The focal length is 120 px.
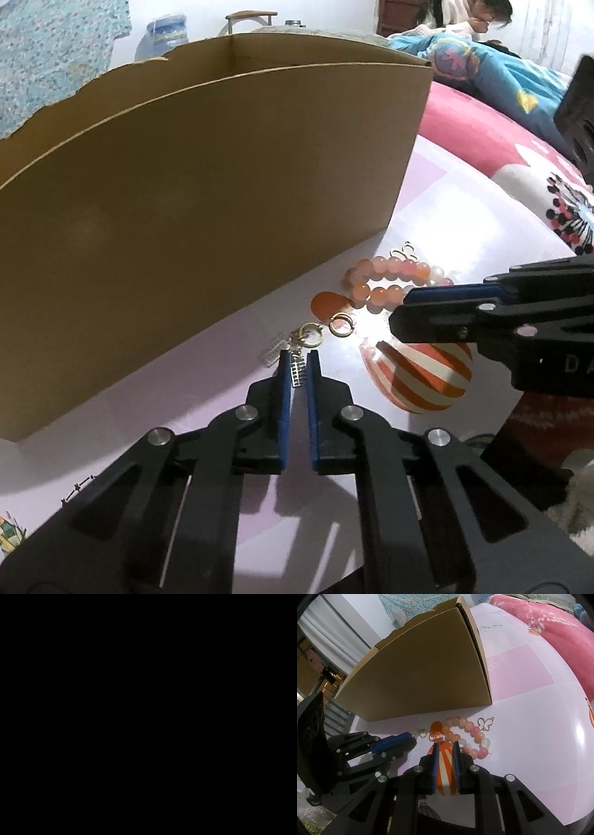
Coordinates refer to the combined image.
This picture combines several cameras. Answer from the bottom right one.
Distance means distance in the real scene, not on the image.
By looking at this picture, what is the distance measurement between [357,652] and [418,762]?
173.6 cm

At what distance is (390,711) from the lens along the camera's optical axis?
0.604 ft

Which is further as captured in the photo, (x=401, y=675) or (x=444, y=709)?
(x=444, y=709)

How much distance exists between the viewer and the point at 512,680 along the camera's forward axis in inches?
5.09

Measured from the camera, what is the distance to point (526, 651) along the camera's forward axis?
131 millimetres

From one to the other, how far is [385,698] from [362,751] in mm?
81

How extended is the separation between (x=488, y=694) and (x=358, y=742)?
0.566 feet

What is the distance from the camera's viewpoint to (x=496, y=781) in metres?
0.064

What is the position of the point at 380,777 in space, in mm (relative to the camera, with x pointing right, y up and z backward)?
(-44, -43, -64)

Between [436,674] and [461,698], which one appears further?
[461,698]

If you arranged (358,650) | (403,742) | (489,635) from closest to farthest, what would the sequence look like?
(403,742), (489,635), (358,650)

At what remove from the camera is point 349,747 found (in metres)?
0.113

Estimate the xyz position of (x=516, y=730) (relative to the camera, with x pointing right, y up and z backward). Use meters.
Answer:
(0.072, -0.015, -0.103)

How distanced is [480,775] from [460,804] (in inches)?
2.23

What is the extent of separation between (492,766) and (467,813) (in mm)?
55

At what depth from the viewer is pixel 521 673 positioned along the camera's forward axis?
0.123 metres

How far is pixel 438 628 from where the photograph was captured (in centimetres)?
6.2

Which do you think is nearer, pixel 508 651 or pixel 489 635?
pixel 508 651

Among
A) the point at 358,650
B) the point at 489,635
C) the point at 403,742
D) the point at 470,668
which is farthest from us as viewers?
the point at 358,650

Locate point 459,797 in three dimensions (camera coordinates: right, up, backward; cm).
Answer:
(1.4, -8.5, -9.8)

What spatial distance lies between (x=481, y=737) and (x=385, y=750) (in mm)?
111

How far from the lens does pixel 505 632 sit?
0.185 meters

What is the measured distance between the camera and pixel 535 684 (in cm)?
10.5
